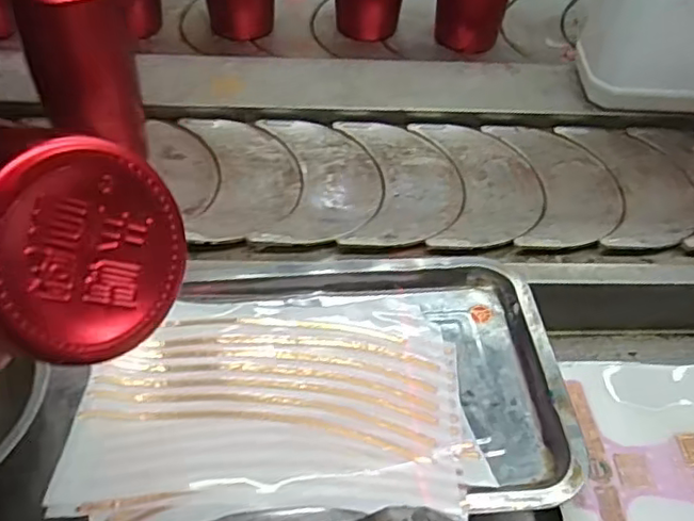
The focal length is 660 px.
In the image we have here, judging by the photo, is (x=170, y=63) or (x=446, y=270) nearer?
(x=446, y=270)

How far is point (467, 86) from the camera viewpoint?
2.322 ft

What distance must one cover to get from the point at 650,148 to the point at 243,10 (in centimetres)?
46.5

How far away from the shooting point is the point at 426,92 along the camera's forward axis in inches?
27.68

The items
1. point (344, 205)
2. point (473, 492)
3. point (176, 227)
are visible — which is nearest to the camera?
point (176, 227)

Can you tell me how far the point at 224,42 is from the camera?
787mm

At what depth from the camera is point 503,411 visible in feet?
1.416

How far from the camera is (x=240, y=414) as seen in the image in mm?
424

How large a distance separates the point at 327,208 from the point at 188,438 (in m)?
0.263

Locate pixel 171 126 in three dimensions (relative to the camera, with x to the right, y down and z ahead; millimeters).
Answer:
(-173, -129, 668)

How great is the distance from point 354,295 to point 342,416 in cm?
10.0

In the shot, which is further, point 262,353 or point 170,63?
point 170,63

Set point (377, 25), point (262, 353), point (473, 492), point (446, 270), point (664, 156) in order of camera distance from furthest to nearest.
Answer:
point (377, 25) > point (664, 156) > point (446, 270) > point (262, 353) > point (473, 492)

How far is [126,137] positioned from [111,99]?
34mm

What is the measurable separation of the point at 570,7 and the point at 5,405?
0.791 m

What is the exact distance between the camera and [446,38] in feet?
2.624

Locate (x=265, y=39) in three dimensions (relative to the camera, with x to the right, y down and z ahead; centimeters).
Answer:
(-9.4, -25.2, 79.7)

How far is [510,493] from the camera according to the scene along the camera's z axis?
0.377 metres

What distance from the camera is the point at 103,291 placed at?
220 mm

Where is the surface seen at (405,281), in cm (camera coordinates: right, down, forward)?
(4.5, 1.8, 50.4)

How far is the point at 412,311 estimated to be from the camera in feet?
1.609

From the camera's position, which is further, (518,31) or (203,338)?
(518,31)

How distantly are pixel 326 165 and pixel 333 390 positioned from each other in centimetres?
26.8
